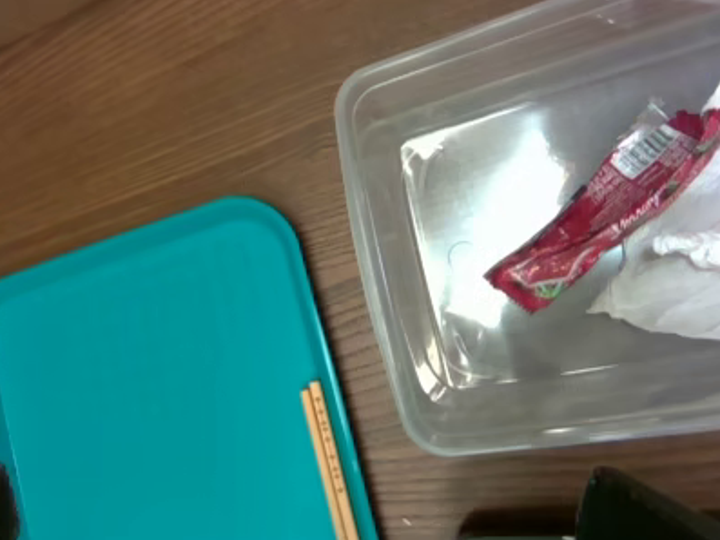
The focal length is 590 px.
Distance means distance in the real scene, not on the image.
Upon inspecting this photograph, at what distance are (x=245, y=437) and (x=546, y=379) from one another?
19.9 centimetres

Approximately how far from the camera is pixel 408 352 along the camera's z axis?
1.228 feet

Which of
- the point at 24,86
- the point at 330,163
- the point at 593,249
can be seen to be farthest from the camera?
the point at 24,86

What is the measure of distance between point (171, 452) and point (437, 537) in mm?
193

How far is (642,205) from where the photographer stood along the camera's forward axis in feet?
1.04

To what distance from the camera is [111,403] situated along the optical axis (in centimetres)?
42.6

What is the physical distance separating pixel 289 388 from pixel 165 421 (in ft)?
0.33

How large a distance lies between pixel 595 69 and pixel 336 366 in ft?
0.77

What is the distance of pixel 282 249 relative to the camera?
396 mm

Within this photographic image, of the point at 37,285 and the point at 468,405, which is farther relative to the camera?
the point at 37,285

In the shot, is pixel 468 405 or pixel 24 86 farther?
pixel 24 86

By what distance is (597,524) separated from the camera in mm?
93

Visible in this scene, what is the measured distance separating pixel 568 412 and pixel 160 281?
0.929 feet

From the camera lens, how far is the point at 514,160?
1.197 feet

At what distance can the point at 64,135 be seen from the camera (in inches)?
17.61

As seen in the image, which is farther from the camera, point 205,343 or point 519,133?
point 205,343

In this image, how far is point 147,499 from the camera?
0.42m

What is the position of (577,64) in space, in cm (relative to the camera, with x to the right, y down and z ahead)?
(12.3, -11.8, 35.3)

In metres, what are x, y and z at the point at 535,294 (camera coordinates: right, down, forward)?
(0.098, 0.014, 0.346)

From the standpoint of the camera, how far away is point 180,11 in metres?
0.43

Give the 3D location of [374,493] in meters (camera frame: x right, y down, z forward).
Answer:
(0.009, 0.144, 0.379)

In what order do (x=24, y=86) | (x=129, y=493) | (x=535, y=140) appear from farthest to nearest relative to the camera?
(x=24, y=86) > (x=129, y=493) > (x=535, y=140)

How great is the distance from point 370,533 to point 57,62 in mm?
426
